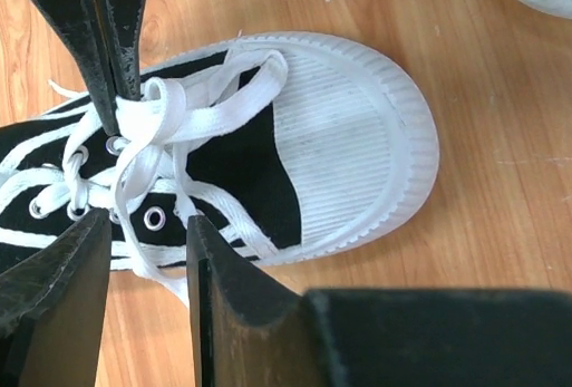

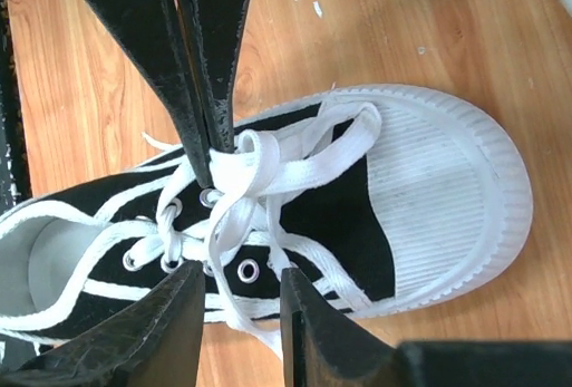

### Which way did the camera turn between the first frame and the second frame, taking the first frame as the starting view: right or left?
left

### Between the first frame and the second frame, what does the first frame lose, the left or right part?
left

